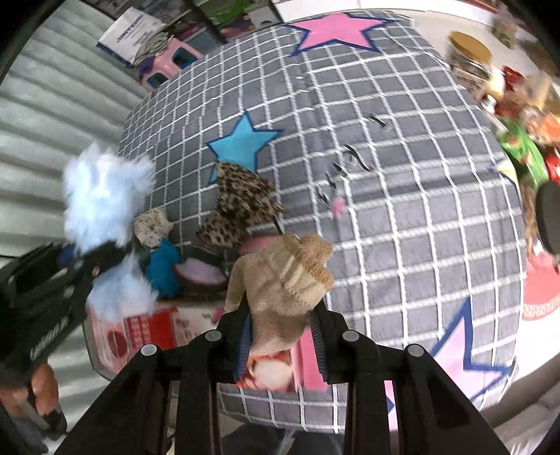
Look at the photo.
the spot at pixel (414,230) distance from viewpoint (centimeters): 20.2
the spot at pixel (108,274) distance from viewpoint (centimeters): 11.0
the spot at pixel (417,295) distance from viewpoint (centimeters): 19.4
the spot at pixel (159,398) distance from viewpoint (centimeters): 4.8
